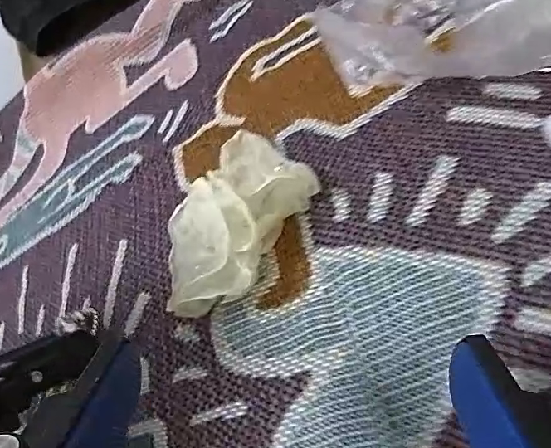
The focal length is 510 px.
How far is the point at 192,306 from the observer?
0.200 meters

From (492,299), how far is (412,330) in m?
0.028

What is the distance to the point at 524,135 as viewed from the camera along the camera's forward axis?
179mm

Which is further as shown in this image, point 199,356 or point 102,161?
point 102,161

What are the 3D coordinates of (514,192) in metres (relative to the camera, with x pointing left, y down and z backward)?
(-0.086, -0.011, -0.169)

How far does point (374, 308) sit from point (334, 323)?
1.5cm

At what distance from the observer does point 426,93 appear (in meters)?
0.218

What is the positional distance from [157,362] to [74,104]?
28.4 centimetres

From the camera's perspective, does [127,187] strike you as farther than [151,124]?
No

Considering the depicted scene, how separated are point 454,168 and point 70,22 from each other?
535 millimetres

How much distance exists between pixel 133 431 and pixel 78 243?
13.9cm

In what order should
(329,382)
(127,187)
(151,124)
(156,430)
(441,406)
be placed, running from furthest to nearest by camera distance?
(151,124) > (127,187) > (156,430) > (329,382) > (441,406)

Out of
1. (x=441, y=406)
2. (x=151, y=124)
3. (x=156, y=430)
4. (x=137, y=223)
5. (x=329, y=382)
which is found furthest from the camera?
(x=151, y=124)

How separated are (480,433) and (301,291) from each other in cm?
10.8

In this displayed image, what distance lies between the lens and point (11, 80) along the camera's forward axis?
1.621 m

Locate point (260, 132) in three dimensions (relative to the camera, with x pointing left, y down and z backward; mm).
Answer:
(8, -47, -261)

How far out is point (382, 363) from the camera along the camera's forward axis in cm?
16.1

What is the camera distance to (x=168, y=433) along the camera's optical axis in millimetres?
188

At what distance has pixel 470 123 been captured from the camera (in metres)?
0.196

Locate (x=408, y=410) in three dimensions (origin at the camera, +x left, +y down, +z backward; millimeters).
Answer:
(-41, 58, -147)

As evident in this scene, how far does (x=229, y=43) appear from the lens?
33.6cm

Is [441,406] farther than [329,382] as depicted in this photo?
No

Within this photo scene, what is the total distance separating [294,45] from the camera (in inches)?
11.51
